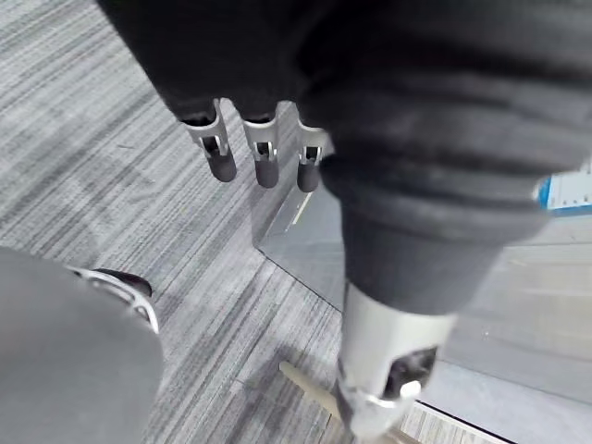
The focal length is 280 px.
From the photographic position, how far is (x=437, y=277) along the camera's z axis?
0.064 meters

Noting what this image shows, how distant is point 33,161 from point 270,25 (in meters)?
0.606

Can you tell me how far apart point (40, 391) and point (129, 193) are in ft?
1.451

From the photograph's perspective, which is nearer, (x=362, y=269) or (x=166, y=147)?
(x=362, y=269)

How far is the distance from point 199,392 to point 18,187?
485 millimetres

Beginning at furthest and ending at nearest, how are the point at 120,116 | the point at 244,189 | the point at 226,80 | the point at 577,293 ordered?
1. the point at 244,189
2. the point at 120,116
3. the point at 577,293
4. the point at 226,80

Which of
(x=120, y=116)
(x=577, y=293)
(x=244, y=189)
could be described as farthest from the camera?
(x=244, y=189)

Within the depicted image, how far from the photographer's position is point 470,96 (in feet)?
0.149

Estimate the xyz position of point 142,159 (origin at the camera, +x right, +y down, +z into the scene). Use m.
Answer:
(-0.309, -0.138, 0.545)

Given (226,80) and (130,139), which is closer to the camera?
(226,80)

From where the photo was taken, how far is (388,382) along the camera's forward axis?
9.6cm

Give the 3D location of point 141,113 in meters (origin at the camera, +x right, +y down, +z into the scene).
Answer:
(-0.316, -0.230, 0.551)

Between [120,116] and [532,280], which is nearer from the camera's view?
[532,280]

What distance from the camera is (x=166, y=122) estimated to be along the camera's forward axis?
1.882 feet

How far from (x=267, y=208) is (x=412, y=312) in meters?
0.623

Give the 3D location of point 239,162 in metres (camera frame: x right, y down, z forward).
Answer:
(-0.147, -0.159, 0.650)

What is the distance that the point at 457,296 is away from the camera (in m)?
0.069

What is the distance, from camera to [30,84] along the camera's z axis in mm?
465

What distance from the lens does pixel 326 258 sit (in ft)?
1.514

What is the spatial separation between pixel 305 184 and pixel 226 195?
0.481 metres

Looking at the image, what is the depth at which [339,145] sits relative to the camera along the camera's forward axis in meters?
0.061

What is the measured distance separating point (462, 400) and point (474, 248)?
72.6 cm

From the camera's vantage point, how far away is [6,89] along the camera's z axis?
1.467 feet
